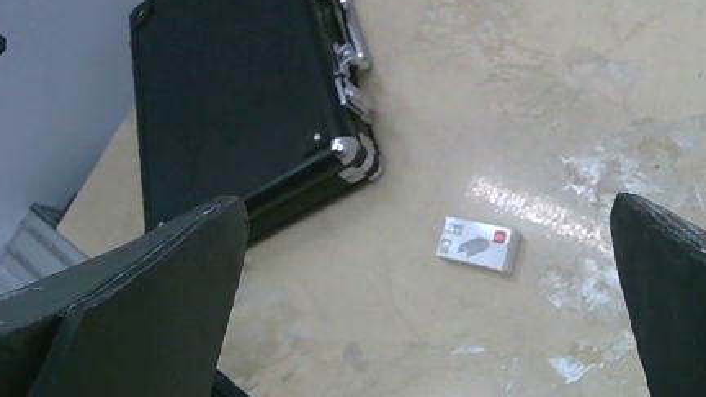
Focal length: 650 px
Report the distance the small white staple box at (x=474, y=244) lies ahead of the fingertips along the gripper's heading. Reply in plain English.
The remaining forward travel before the fingers are even with the small white staple box is 5.9 inches.
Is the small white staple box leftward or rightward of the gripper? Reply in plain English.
For alignment with the small white staple box, the direction of travel is right.
